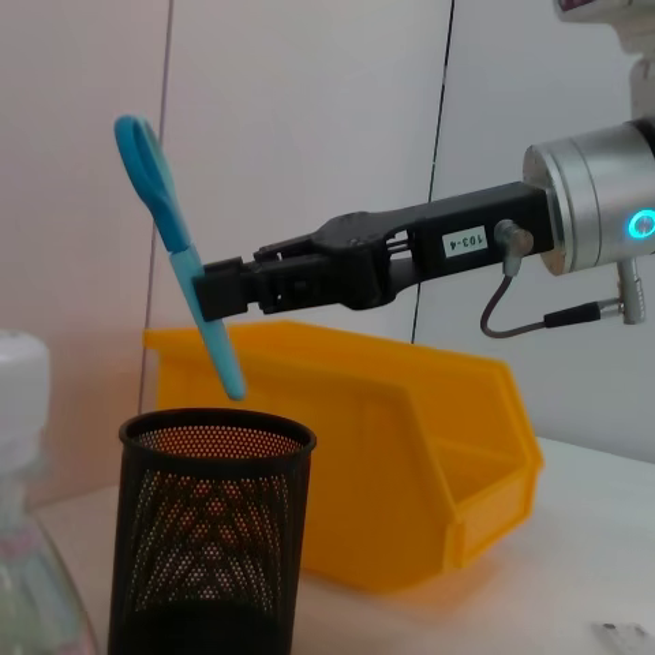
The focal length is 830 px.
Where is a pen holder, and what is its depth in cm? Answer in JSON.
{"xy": [213, 478], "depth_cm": 32.4}
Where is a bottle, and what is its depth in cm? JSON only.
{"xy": [44, 621], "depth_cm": 13.2}
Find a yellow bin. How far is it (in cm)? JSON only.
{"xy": [429, 460], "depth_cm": 42.1}
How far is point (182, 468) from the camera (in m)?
0.323
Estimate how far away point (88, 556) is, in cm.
46.7
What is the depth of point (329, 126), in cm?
72.9
